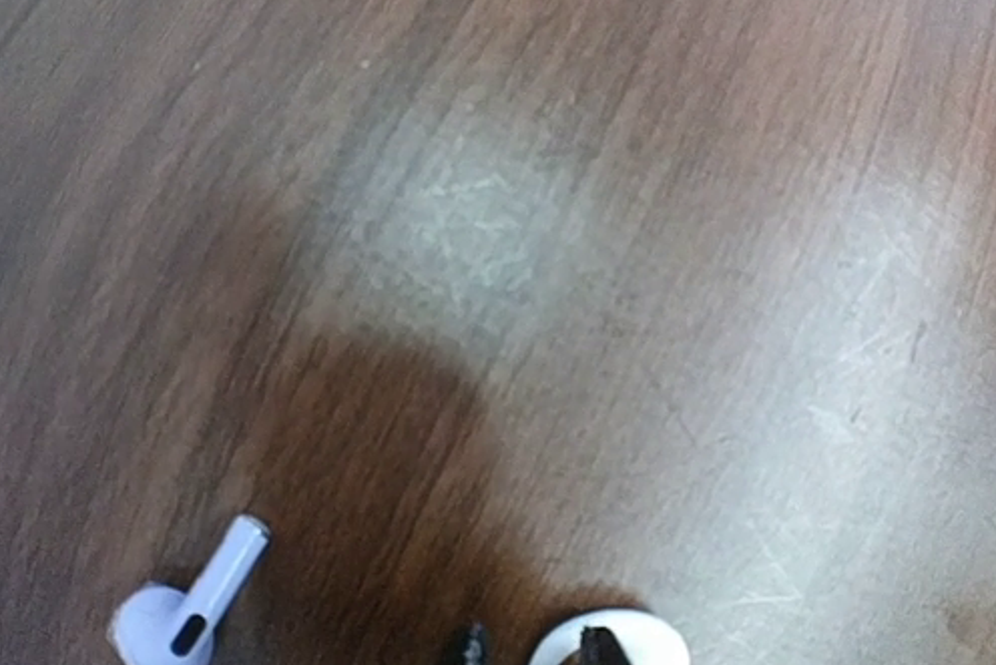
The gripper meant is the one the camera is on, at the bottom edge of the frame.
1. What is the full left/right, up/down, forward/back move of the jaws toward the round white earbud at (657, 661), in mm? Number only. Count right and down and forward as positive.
[20, 8, 4]
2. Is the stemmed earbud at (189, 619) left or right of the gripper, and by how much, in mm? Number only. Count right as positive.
-51
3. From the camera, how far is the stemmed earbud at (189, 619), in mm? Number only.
84
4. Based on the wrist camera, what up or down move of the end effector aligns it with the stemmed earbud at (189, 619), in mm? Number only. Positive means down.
-10
